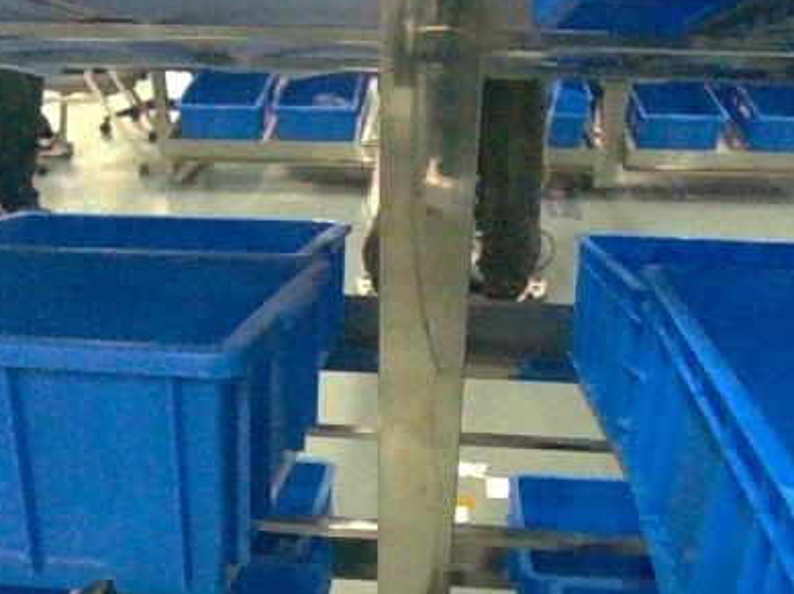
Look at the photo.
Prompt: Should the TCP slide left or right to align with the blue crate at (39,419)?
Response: Left

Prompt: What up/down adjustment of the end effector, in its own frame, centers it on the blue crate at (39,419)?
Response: Down 18.8 centimetres

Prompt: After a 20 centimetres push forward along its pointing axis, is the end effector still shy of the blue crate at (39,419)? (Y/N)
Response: Y

